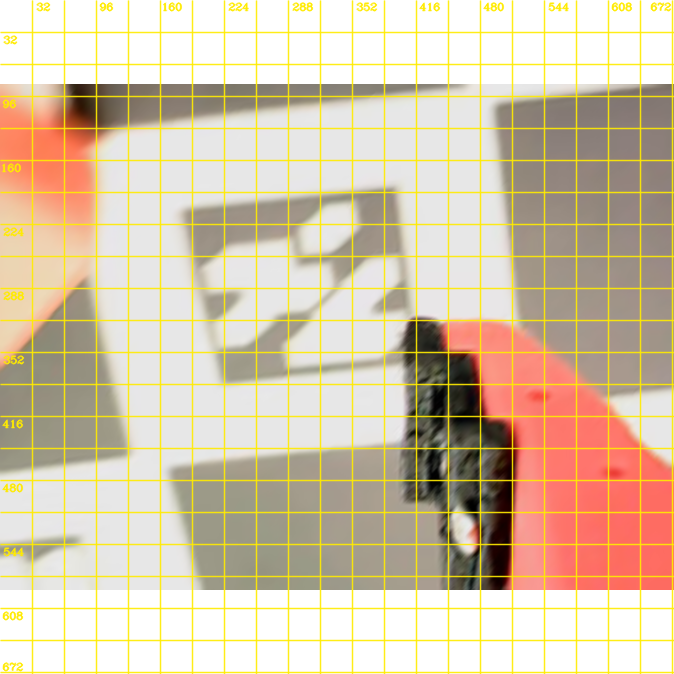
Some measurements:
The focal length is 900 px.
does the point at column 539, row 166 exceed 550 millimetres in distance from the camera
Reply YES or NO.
NO
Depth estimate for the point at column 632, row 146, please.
224 millimetres
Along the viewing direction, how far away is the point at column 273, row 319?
248 millimetres
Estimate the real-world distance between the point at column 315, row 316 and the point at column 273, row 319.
12 millimetres
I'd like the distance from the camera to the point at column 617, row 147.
225 millimetres
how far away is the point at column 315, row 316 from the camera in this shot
247 millimetres
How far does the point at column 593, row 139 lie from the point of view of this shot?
224 millimetres
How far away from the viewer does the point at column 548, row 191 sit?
230 millimetres
